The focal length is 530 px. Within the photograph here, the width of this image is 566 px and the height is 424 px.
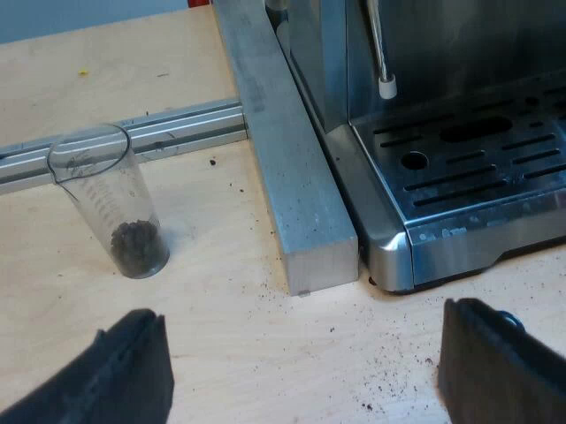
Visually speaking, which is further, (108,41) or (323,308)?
(108,41)

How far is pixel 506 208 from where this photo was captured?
0.35 meters

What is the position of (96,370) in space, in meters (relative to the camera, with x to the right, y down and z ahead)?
(-0.031, 0.024, 0.088)

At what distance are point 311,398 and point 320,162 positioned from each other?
16.9 centimetres

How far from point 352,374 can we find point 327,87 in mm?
204

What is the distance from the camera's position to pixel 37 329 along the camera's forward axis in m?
0.39

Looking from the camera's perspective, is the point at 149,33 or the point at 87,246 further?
the point at 149,33

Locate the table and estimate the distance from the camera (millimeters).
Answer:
[221,300], 390 millimeters

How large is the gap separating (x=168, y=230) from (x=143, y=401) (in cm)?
34.7

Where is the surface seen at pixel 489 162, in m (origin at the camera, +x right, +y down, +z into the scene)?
(0.139, -0.044, 0.377)

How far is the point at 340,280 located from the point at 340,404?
0.09 m

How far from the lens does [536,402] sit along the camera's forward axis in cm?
7.9

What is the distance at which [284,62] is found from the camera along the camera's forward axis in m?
0.50

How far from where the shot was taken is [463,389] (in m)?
0.11

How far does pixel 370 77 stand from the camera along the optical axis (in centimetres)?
39.5

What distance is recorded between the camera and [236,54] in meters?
0.51

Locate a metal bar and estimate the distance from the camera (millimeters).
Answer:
(283, 159), 408 millimeters

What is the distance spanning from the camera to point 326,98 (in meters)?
0.40

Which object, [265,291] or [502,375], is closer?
[502,375]
